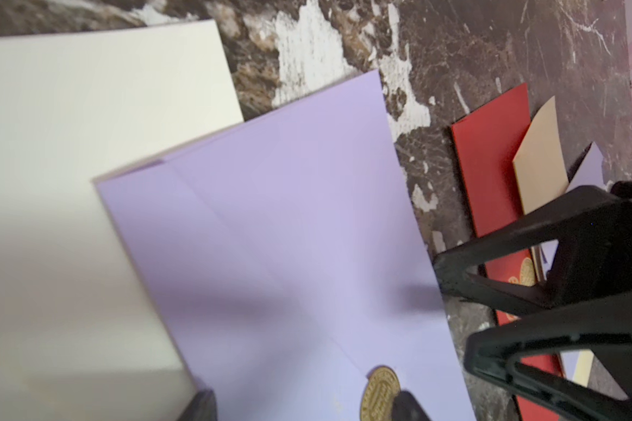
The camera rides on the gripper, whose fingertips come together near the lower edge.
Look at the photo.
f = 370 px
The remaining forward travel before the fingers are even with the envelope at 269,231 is 1.4 inches.
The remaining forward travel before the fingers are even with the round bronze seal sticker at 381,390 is 1.4 inches.
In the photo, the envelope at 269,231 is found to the left of the gripper.
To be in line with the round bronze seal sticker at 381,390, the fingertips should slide 1.1 inches to the right.
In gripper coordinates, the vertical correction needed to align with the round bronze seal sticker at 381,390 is 1.5 inches down.
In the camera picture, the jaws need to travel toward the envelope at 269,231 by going up.
